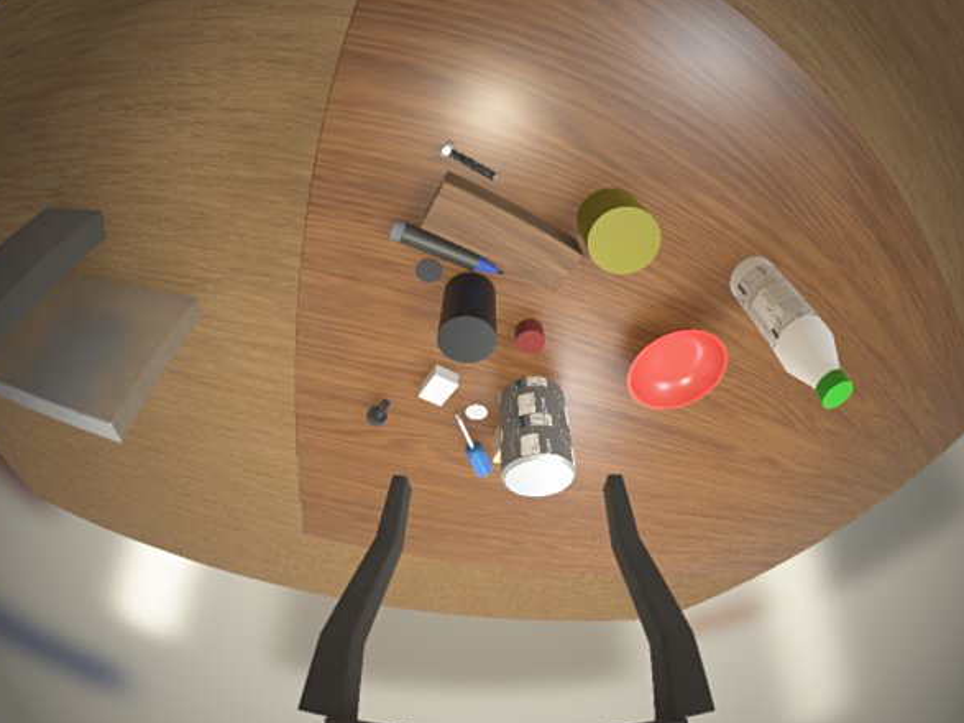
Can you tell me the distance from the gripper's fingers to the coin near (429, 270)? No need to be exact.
~26 centimeters
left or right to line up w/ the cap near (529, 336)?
right
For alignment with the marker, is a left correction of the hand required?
yes
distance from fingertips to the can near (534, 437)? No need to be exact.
~24 centimeters
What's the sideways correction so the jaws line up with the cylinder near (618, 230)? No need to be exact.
8 centimeters right
